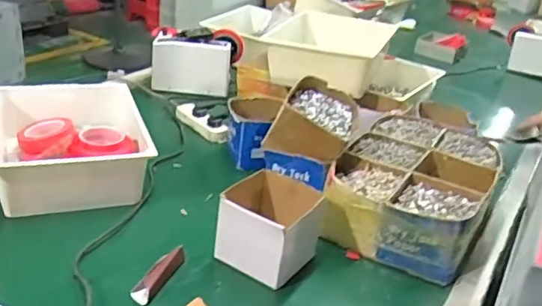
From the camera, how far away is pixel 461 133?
1214 millimetres

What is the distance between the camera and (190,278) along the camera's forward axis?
877 millimetres

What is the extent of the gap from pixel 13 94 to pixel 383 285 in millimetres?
850

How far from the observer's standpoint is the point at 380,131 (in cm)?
120.4

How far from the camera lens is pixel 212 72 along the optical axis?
1.537 metres

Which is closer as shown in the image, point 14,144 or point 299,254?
point 299,254

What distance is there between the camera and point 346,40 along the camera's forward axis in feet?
5.269

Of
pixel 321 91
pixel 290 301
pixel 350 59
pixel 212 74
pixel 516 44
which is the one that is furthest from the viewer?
pixel 516 44

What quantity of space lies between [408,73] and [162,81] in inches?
29.64

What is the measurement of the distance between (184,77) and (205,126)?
28.7 cm

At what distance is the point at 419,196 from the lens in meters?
0.979

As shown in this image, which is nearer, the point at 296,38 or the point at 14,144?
the point at 14,144

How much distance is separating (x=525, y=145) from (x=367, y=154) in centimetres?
64.5

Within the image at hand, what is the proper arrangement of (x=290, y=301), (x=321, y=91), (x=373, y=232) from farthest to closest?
(x=321, y=91) → (x=373, y=232) → (x=290, y=301)

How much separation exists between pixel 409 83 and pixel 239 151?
0.770 meters

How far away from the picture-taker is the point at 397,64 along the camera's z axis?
1.721 metres

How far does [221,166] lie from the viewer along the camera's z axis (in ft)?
4.051

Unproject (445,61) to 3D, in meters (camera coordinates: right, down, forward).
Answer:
(0.670, -0.350, 2.148)

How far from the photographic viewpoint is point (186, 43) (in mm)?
1529

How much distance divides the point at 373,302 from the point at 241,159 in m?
0.404

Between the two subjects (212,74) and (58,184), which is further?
(212,74)

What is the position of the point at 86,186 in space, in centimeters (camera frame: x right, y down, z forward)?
(-32.8, 5.9, 99.4)

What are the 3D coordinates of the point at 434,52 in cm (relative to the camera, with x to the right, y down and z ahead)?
(63.4, -39.0, 216.5)
